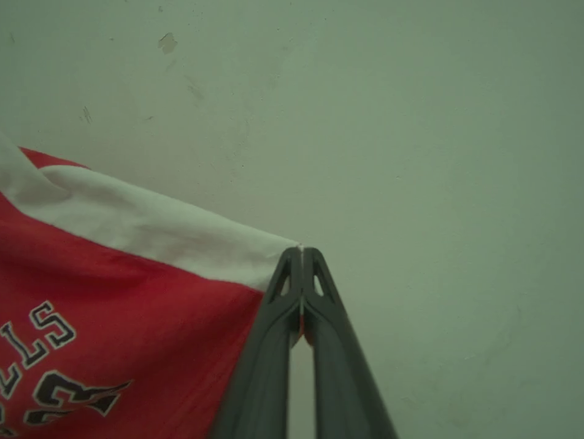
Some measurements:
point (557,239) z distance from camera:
19.7 cm
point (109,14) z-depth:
25.5 cm
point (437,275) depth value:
21.6 cm
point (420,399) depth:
22.7 cm
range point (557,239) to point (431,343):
11.4 cm
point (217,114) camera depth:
24.1 cm
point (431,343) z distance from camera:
22.2 cm
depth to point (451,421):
22.3 cm
